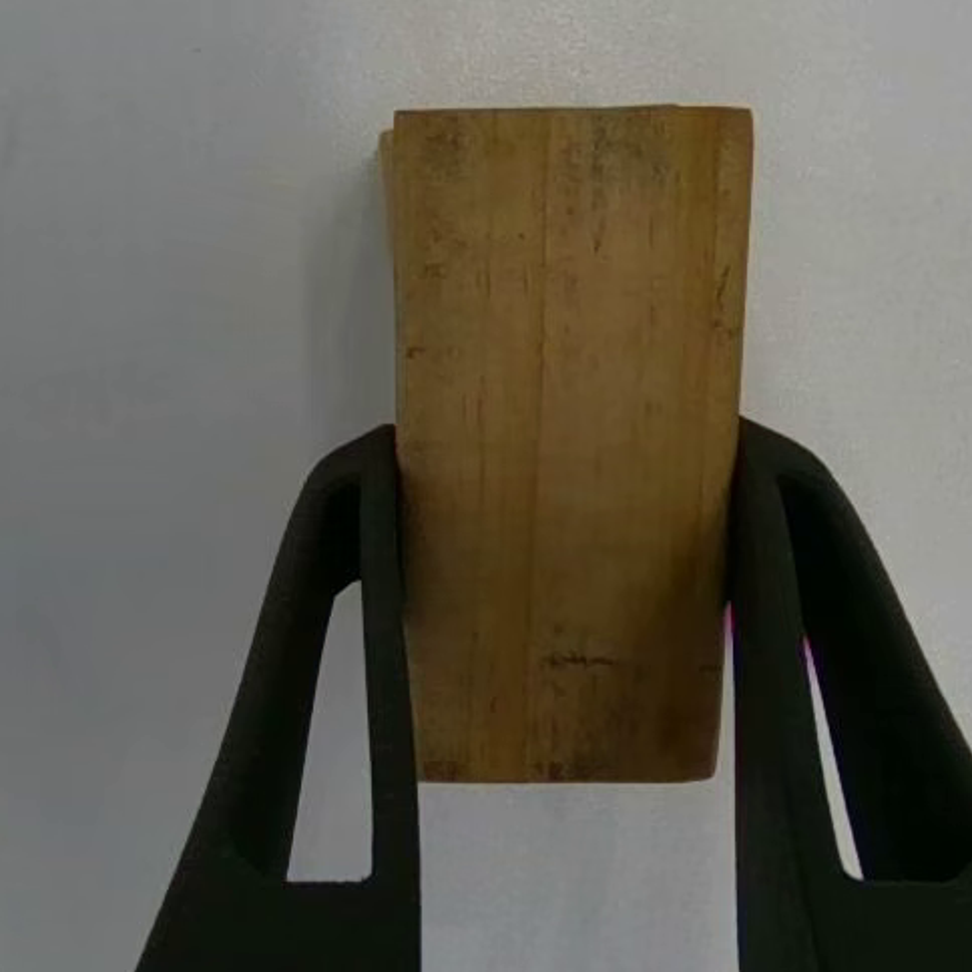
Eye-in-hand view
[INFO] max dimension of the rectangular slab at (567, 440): 0.060 meters.
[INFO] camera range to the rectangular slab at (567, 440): 0.113 meters.
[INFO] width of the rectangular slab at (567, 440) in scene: 0.030 meters.
